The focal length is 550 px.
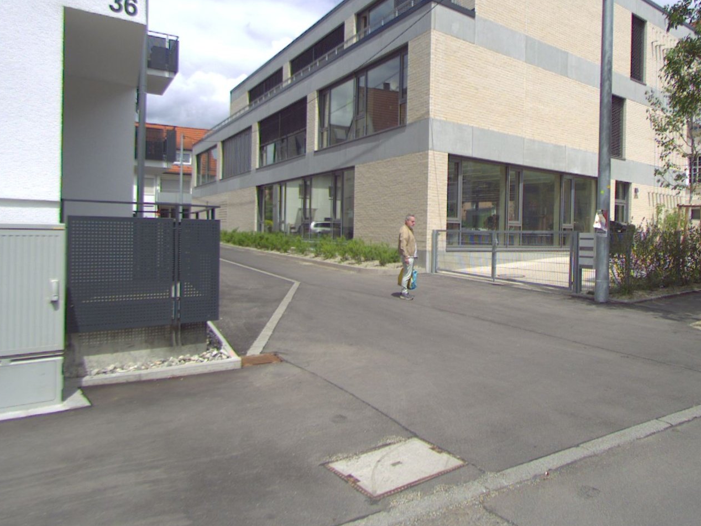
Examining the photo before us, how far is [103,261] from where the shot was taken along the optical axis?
5249 millimetres

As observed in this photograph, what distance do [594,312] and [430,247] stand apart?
301 inches

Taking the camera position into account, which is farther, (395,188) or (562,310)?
(395,188)

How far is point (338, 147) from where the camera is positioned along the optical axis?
865 inches

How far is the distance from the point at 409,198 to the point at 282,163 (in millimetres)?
12045

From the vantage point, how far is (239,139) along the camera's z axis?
35514mm

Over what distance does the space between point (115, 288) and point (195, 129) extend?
60557 mm

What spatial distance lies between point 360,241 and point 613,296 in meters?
8.50

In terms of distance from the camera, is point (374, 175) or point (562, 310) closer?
point (562, 310)

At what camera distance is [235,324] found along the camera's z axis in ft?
26.7

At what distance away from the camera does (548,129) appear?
1953cm

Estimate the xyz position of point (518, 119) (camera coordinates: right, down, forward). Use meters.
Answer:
(5.88, -4.84, 18.57)

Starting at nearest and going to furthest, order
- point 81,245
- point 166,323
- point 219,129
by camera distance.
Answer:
point 81,245, point 166,323, point 219,129

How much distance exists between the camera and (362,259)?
18058 mm

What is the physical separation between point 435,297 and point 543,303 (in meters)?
2.09

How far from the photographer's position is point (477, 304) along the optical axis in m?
10.2

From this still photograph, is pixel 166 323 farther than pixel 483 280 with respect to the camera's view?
No

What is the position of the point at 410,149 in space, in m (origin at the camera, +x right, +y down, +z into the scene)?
(1.91, -3.48, 17.20)

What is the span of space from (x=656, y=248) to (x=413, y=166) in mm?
7891

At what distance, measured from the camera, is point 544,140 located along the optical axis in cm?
1947

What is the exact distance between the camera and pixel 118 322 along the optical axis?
17.7 ft

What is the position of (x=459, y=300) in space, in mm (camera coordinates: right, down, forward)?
(2163, 699, 10760)

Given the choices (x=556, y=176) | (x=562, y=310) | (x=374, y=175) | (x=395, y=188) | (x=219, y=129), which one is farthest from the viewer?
(x=219, y=129)
